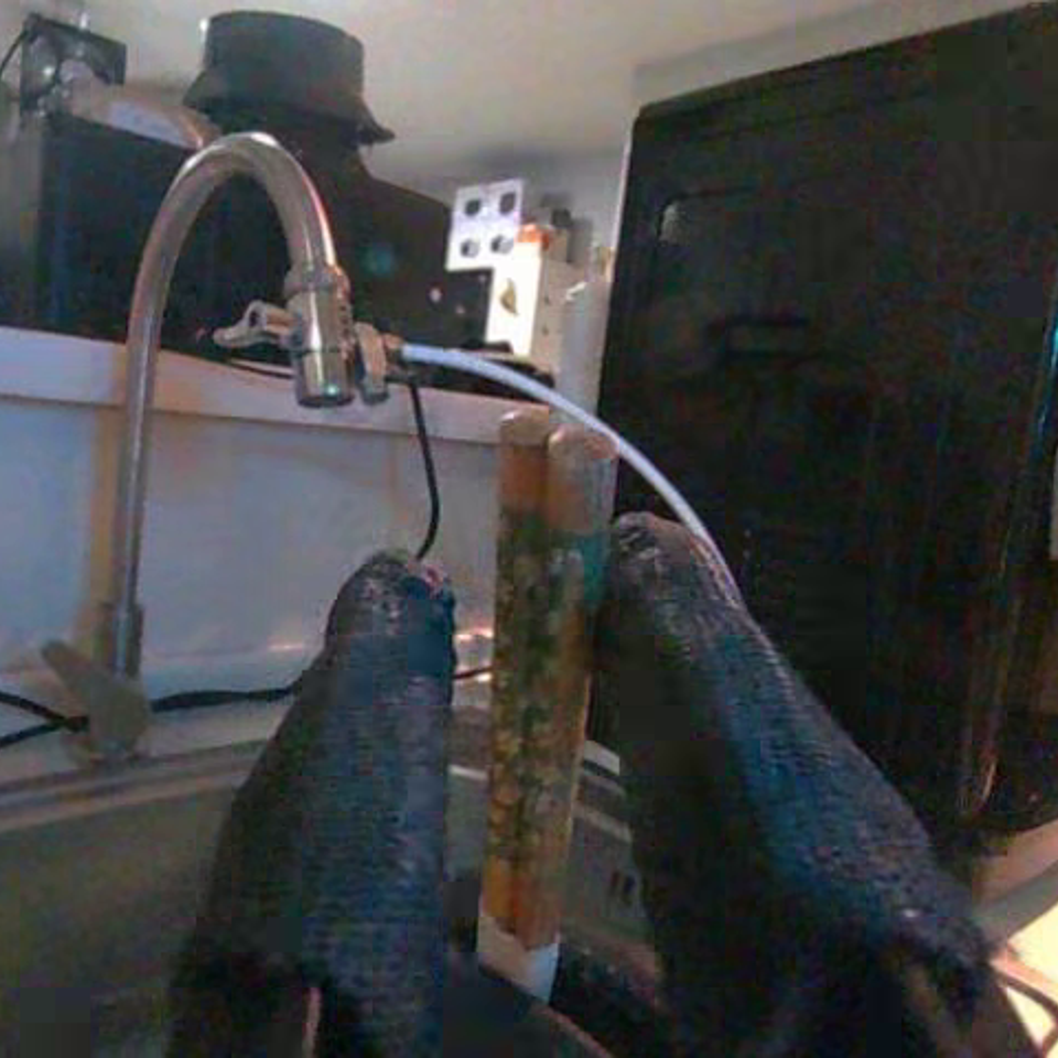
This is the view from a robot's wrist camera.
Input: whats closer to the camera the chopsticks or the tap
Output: The chopsticks is the nearer one.
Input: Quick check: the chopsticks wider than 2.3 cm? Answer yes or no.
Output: no
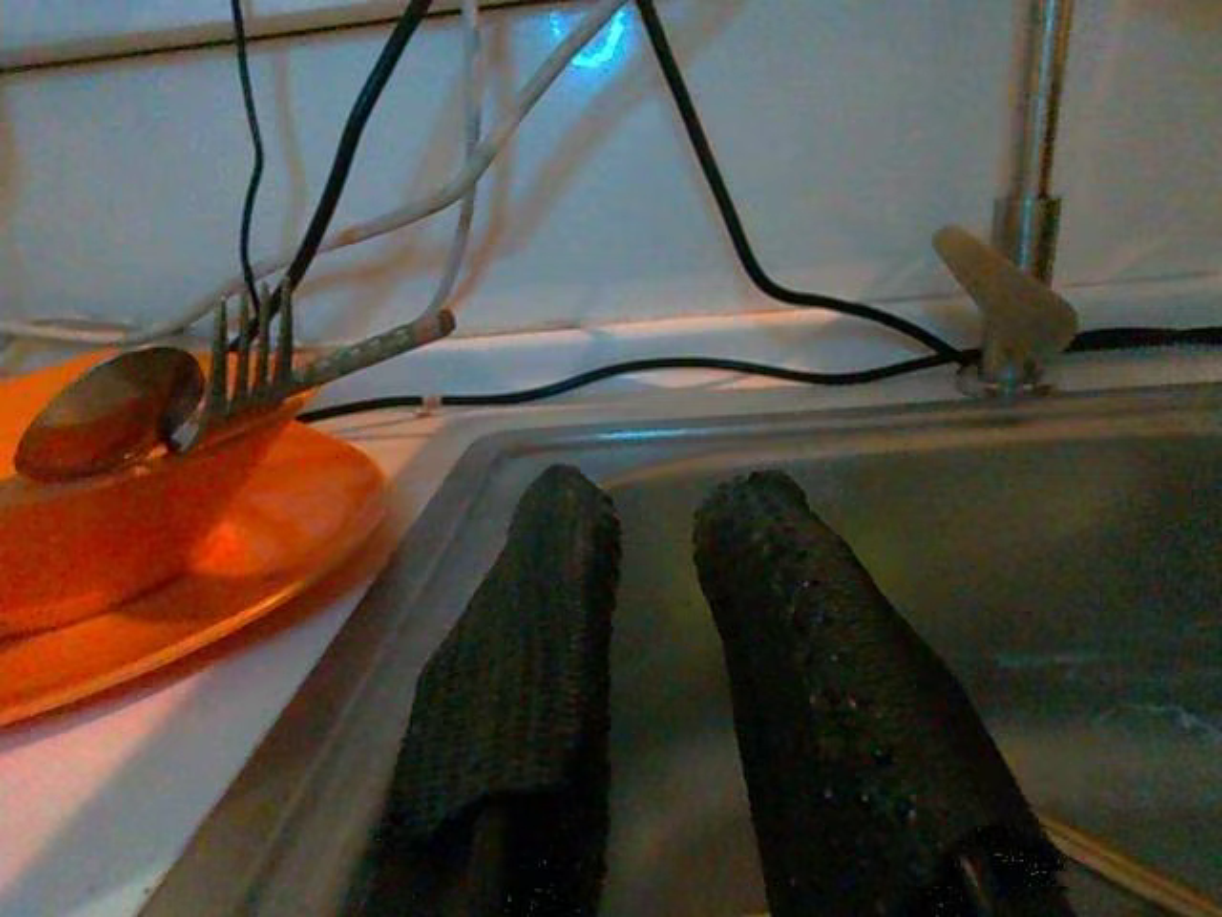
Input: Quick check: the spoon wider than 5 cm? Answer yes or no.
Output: no
